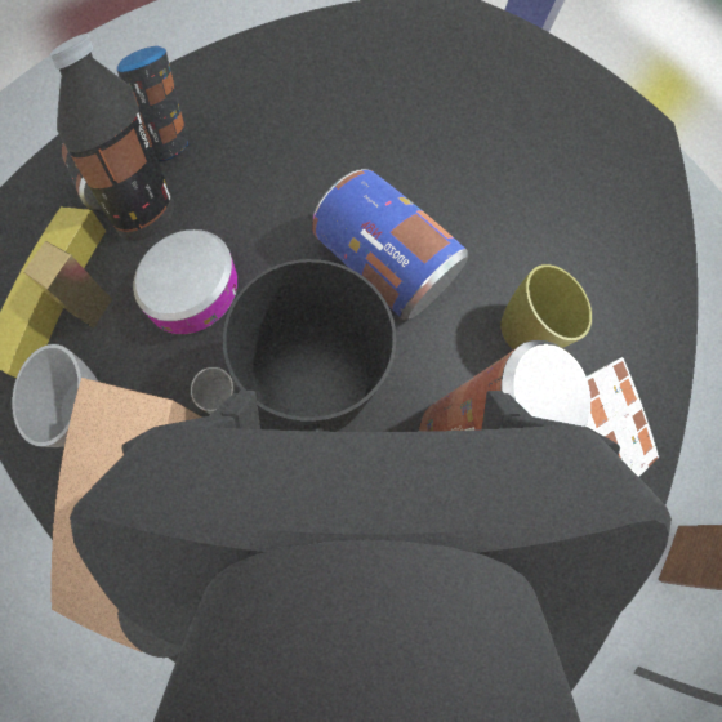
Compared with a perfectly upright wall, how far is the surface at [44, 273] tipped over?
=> 90°
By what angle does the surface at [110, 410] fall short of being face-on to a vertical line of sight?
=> 0°
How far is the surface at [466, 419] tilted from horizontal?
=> 90°
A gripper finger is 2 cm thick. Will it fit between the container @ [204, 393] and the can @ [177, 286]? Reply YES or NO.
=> YES
